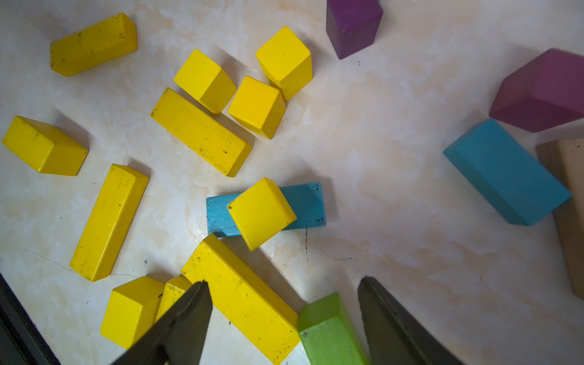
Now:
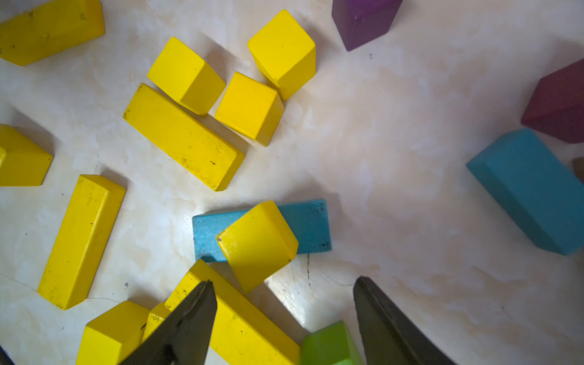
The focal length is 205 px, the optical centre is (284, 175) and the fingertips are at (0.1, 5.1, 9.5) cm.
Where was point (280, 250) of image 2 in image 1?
[279, 215]
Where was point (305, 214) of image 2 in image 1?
[302, 193]
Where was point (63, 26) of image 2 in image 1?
[105, 44]
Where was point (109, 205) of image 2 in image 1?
[135, 190]
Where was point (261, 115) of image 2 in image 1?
[266, 109]
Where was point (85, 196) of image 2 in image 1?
[115, 182]
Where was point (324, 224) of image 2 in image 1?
[319, 203]
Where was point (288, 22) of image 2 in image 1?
[288, 35]
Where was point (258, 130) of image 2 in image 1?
[263, 121]
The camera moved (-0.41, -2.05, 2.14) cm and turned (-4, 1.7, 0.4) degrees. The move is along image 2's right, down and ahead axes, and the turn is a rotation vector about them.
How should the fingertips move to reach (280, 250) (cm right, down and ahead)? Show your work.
Match in image 1: (279, 215)
Lens distortion: small
Without the rotation = (279, 215) rotated by (4, -1.7, -0.4) degrees = (273, 200)
Parallax in y = 200 - 250 = -50 px
Pixels from centre = 200 - 175 = 25 px
Depth = (focal length * move down - pixels from centre * move ahead) / parallax = (205 * (-2.05) - 25 * 2.14) / (-50) = (-420.25 - 53.5) / (-50) = -473.75 / (-50) = 9.5 cm
Right of the camera ≈ -0.2 cm
Down from the camera ≈ 3.2 cm
From the fingertips = (right, down, depth) - fingertips = (-0.2, 3.2, 9.5) - (0.1, 5.1, 9.5) = (-0.3, -1.9, 0.0) cm
Between the fingers? maybe
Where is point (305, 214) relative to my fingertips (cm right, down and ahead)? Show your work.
Match in image 1: (302, 193)
Lens distortion: small
Without the rotation = (302, 193) rotated by (4, -1.7, -0.4) degrees = (296, 179)
Parallax in y = 179 - 214 = -35 px
Pixels from centre = 179 - 175 = 4 px
Depth = (focal length * move down - pixels from centre * move ahead) / parallax = (205 * (-2.05) - 4 * 2.14) / (-35) = (-420.25 - 8.56) / (-35) = -428.81 / (-35) = 12.3 cm
Right of the camera ≈ 1.2 cm
Down from the camera ≈ 2.2 cm
From the fingertips = (right, down, depth) - fingertips = (1.2, 2.2, 12.3) - (0.1, 5.1, 9.5) = (1.1, -2.9, 2.8) cm
Between the fingers? no
